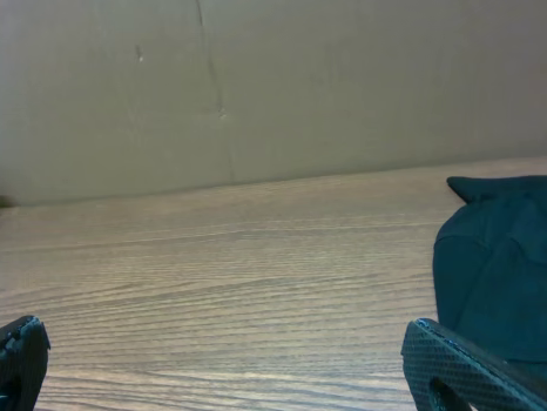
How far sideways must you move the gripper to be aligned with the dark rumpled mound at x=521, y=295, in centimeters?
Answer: 24.3 cm right.
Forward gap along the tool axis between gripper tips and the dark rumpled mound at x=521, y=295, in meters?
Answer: 0.178 m.
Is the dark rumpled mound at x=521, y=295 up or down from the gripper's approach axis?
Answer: Down.
